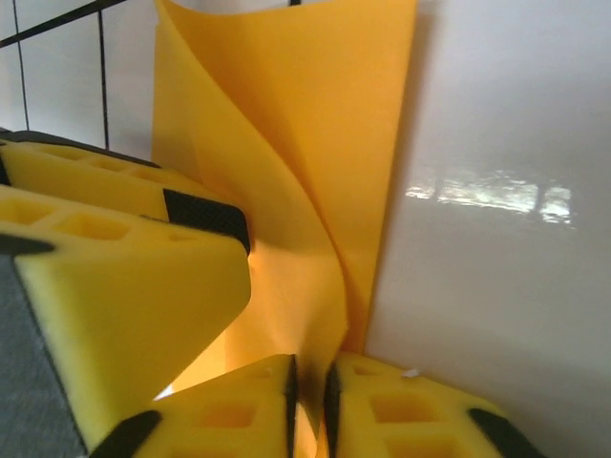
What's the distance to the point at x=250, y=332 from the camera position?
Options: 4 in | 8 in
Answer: 4 in
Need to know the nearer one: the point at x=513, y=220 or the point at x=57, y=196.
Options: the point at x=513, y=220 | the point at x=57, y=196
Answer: the point at x=513, y=220
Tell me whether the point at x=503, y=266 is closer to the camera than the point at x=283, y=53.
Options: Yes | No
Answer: Yes
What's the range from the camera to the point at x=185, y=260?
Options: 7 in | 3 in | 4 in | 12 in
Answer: 3 in
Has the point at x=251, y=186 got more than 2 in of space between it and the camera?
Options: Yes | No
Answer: Yes
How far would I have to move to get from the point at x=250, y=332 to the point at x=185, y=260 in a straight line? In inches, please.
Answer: 2 in.
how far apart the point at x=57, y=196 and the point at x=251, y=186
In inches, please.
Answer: 2 in.
